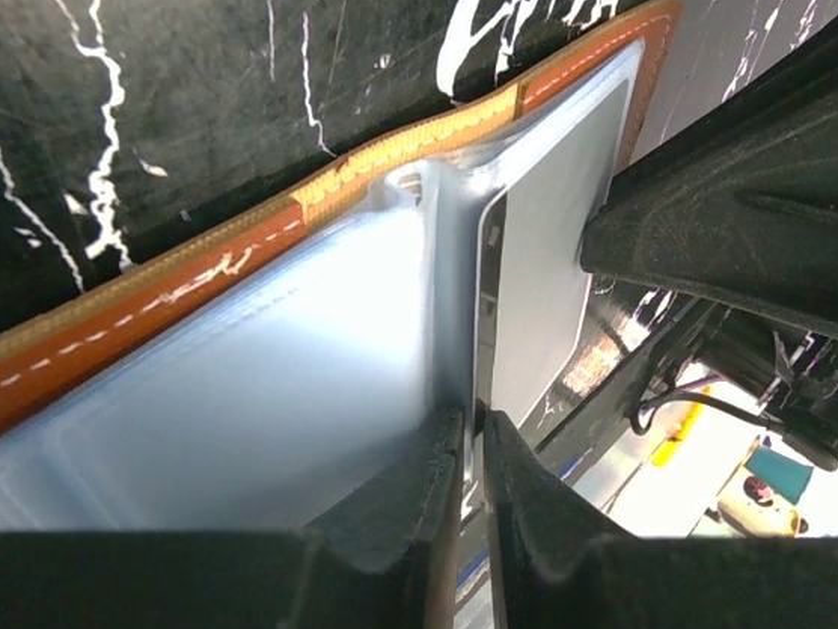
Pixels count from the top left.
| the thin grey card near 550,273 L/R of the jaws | right |
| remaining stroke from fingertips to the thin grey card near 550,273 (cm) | 3.9 |
